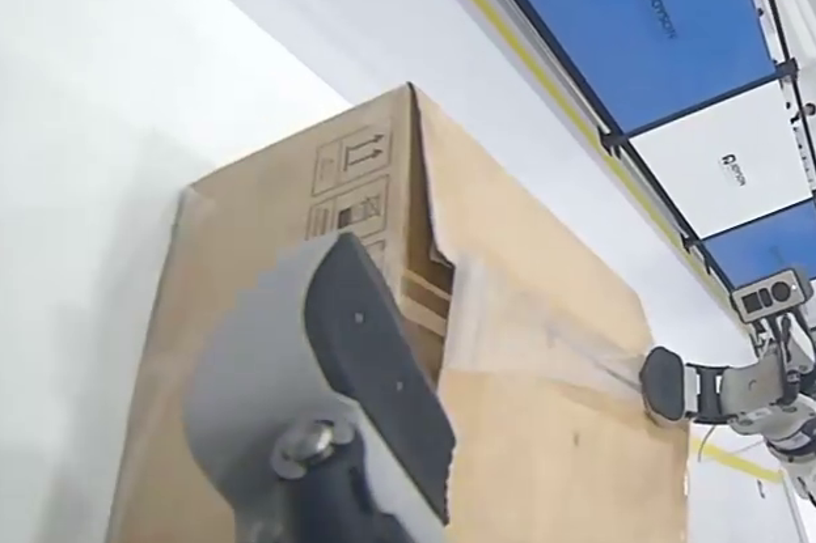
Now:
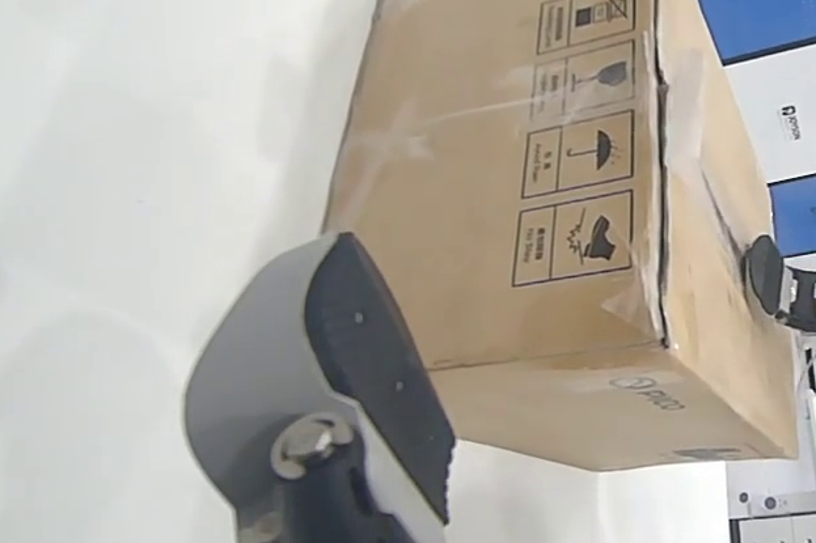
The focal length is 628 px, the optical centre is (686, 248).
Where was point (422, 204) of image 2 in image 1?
hidden
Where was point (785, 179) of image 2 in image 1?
[736, 226]
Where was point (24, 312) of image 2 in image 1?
out of view
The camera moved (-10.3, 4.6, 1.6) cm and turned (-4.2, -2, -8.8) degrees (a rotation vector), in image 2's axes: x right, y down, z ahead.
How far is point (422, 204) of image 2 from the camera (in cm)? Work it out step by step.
Same point in image 1: hidden, so can't triangulate
Depth by eye ~ 26.7 cm
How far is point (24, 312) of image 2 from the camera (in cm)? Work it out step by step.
Same point in image 1: out of view, so can't triangulate
Depth by eye ~ 16.8 cm
